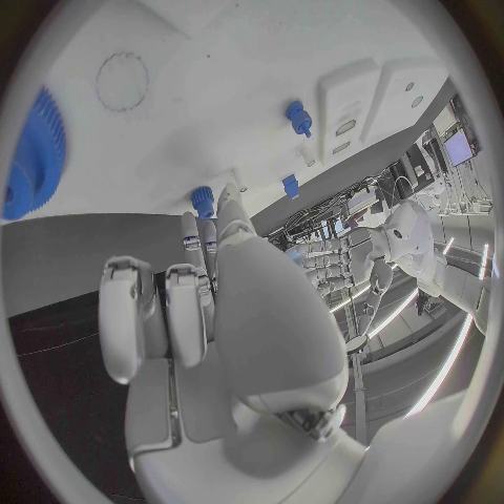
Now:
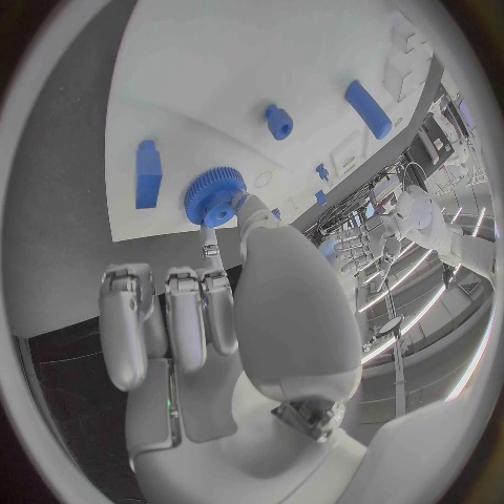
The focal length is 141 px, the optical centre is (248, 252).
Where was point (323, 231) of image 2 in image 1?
[290, 237]
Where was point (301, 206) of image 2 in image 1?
[260, 195]
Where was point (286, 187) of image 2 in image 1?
[215, 133]
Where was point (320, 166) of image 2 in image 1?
[298, 106]
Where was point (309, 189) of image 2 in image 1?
[272, 163]
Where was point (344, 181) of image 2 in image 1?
[326, 175]
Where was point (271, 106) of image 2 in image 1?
moved
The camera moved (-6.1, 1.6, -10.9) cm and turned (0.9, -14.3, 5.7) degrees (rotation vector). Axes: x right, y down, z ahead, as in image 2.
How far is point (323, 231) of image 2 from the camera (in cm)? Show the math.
Same point in image 1: (290, 237)
Lens distortion: too large to triangulate
Depth ≈ 73.0 cm
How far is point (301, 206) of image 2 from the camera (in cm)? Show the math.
Same point in image 1: (260, 195)
Lens distortion: too large to triangulate
Depth ≈ 30.2 cm
